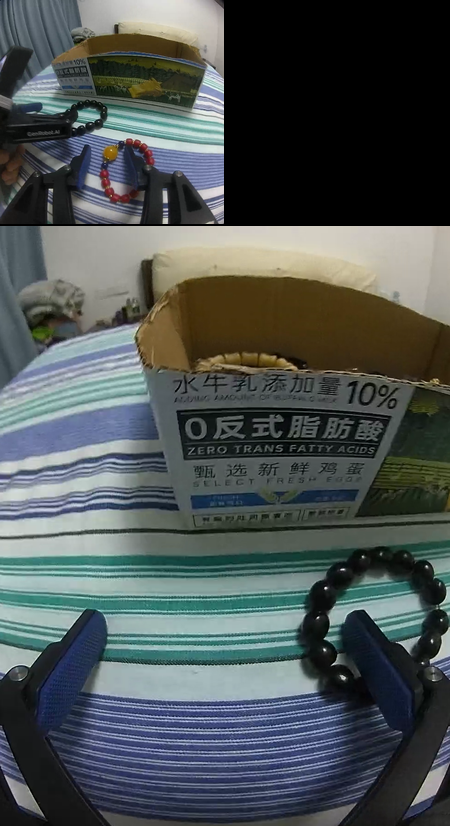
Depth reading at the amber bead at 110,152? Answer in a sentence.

The z-distance from the camera to the amber bead at 110,152 is 0.110 m.

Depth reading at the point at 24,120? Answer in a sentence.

The z-distance from the camera to the point at 24,120 is 0.078 m.

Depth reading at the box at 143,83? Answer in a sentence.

The z-distance from the camera to the box at 143,83 is 0.152 m.

